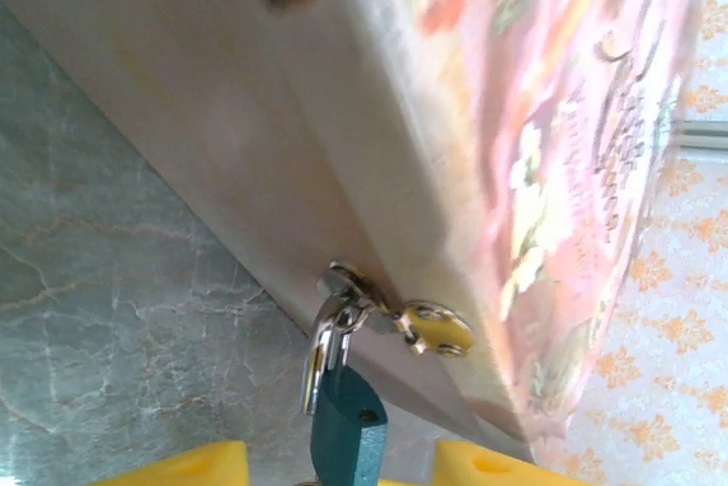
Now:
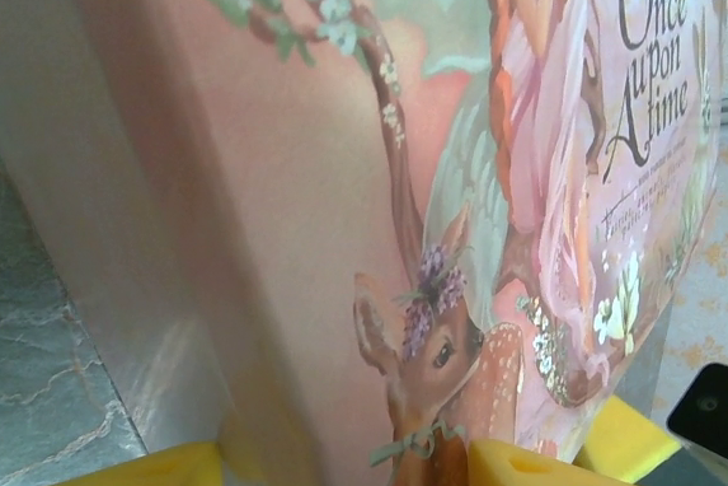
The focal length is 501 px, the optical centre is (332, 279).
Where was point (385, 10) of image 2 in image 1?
out of view
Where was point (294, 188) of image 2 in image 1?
out of view
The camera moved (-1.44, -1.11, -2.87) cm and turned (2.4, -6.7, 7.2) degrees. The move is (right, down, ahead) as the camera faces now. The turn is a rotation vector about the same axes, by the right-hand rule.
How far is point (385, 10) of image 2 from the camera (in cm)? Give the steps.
In image 1: out of view, so can't triangulate
Depth by eye ≈ 6.2 cm
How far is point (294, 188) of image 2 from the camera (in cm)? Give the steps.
In image 1: out of view, so can't triangulate
Depth by eye ≈ 5.8 cm
